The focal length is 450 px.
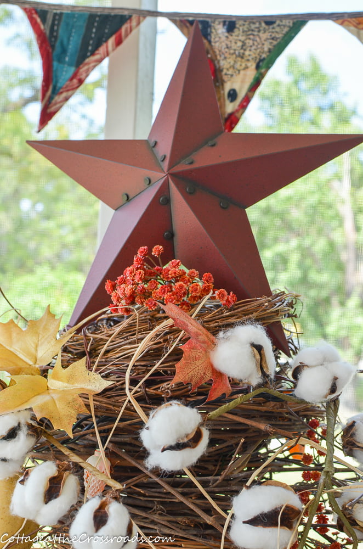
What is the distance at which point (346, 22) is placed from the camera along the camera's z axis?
0.97 m

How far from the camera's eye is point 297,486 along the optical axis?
530mm

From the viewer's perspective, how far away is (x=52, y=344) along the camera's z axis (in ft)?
1.64

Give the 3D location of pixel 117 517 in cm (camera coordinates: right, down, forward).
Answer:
(-5, 20, 38)

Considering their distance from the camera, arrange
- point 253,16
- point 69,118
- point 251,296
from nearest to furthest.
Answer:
point 251,296
point 253,16
point 69,118

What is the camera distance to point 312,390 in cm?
46

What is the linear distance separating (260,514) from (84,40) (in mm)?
996

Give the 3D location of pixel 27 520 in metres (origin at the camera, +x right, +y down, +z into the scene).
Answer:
(-0.17, 0.27, 0.49)

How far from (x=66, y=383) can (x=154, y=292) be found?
5.9 inches

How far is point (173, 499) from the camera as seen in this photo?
0.47 m

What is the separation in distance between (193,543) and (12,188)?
912mm

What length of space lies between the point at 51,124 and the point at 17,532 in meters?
0.92

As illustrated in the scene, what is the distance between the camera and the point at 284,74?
108 centimetres

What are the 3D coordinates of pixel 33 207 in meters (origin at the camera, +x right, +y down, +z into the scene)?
(-0.37, -0.17, 1.11)

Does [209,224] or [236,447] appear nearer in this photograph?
[236,447]

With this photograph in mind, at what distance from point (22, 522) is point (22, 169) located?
849 millimetres

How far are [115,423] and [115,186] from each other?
36 cm

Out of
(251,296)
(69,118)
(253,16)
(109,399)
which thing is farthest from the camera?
(69,118)

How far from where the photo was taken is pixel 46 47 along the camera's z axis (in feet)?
3.26

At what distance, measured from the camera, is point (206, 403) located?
1.57ft

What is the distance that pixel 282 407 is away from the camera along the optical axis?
514 mm

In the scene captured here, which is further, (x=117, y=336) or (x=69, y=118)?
(x=69, y=118)

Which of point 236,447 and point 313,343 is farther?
point 313,343
